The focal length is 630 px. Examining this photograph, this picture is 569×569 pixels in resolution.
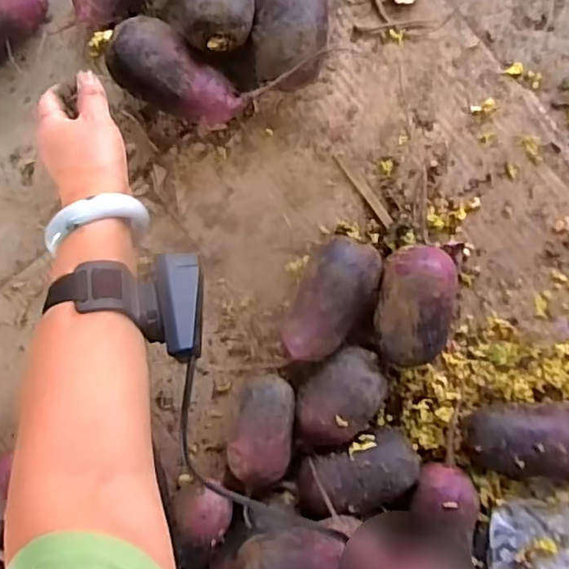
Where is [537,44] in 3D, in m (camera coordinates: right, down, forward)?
(0.215, -0.206, 0.545)

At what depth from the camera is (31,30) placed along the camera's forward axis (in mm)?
522

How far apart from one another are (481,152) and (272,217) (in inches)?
7.38

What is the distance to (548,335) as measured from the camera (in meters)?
0.567

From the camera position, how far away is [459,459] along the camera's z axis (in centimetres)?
56.7

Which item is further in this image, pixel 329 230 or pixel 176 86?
pixel 329 230

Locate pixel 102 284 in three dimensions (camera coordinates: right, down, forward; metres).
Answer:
(-0.113, 0.000, 0.382)

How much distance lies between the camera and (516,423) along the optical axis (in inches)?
20.87

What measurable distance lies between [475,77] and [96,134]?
1.072ft

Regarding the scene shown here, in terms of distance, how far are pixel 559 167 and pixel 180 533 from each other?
0.446m

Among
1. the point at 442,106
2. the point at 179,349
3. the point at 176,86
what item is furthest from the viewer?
the point at 442,106

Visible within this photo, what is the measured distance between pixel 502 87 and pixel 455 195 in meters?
0.100

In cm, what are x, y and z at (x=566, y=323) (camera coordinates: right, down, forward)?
(23.8, 3.1, 56.5)

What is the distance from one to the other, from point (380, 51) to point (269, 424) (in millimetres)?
334

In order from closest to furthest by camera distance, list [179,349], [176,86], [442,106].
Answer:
[179,349] < [176,86] < [442,106]

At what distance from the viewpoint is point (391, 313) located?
51.6 centimetres

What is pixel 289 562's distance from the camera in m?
0.501

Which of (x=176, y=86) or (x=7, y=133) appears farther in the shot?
(x=7, y=133)

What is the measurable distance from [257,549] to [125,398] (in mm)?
220

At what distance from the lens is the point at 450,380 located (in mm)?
575

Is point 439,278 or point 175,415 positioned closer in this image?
point 439,278

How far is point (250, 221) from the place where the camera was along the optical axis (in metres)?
0.567

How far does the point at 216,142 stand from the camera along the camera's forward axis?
0.552 metres
